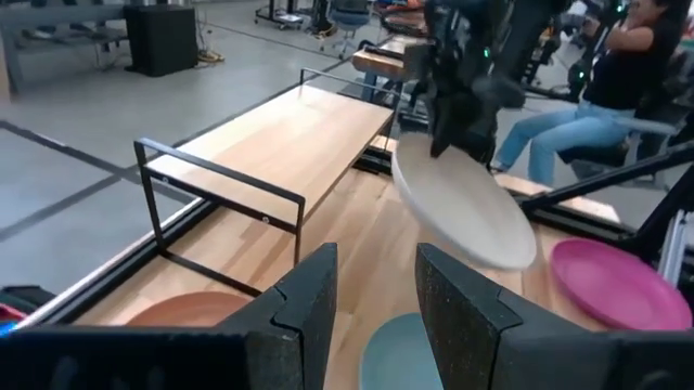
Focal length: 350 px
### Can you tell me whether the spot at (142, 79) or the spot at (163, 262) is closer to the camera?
spot at (163, 262)

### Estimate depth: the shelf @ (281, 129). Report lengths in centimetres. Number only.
53.3

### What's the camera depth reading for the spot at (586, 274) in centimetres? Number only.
59.8

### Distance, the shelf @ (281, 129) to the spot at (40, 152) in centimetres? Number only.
232.4

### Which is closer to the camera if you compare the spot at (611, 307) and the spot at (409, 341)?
spot at (409, 341)

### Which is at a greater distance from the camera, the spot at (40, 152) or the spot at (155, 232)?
spot at (40, 152)

